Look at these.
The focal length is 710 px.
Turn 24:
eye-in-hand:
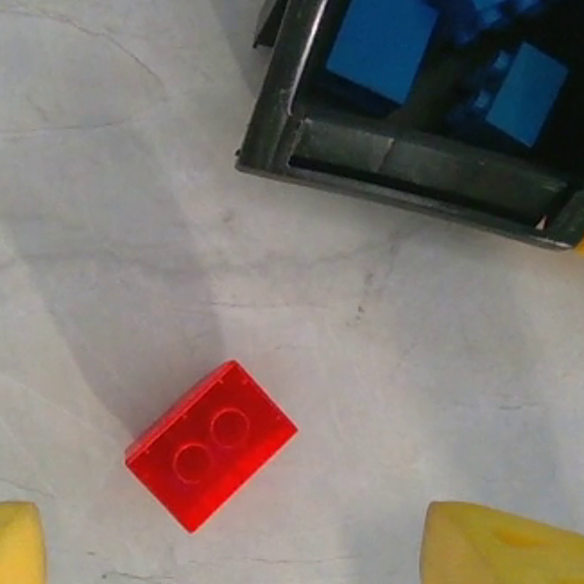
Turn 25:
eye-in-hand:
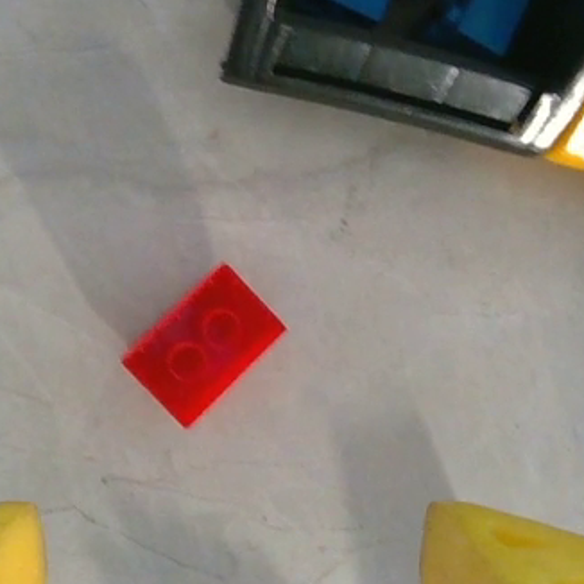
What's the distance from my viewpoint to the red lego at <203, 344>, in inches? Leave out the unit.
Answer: 9.2
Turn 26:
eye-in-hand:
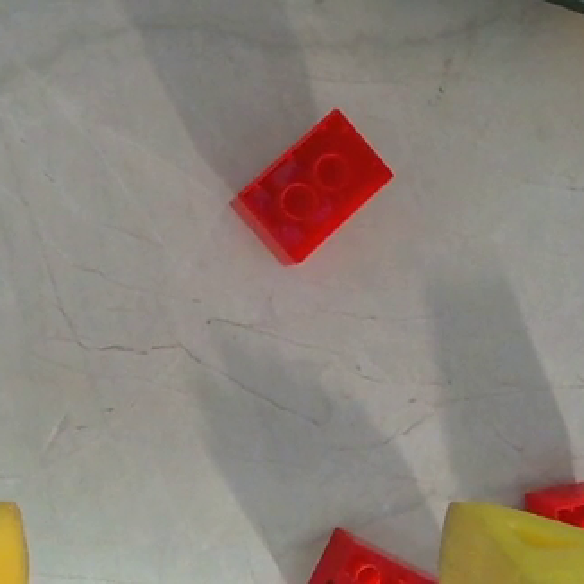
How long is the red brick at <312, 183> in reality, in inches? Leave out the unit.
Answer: 2.0
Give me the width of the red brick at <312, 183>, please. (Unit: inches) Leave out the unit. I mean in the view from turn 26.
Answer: 1.3
